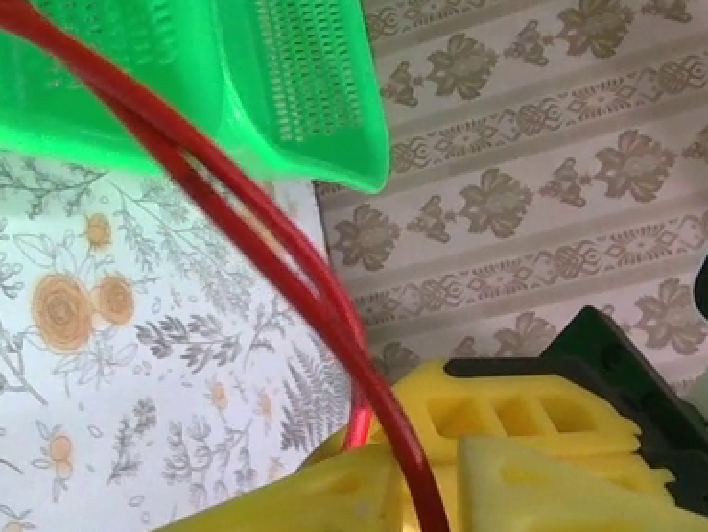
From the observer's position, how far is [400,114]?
748 millimetres

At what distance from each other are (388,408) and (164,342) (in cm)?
38.7

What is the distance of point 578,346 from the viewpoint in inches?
7.10

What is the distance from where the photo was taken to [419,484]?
0.284ft

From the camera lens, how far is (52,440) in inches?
14.32

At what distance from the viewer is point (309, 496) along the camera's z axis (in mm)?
79

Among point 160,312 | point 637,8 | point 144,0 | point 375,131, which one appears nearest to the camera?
point 144,0

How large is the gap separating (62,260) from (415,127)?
0.43m

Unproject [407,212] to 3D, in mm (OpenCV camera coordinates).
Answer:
(55, -54, 745)

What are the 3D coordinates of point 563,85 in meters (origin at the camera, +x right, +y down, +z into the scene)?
(0.200, -0.172, 0.688)

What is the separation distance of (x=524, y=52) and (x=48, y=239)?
0.49 meters

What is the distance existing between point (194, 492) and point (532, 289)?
374 mm

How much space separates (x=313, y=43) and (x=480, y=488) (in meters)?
0.60

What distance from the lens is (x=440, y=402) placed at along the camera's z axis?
13.4 cm

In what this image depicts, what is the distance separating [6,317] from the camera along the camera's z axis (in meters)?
0.35

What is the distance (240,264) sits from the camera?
1.832ft

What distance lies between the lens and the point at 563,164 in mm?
688

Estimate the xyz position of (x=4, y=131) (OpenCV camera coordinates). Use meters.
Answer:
(-0.109, -0.042, 0.240)

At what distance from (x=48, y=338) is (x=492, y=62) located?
499 mm

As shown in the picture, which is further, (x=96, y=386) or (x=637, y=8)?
(x=637, y=8)

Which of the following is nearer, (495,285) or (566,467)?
(566,467)

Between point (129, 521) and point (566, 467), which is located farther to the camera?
point (129, 521)

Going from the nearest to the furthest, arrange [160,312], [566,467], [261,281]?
[566,467] → [160,312] → [261,281]
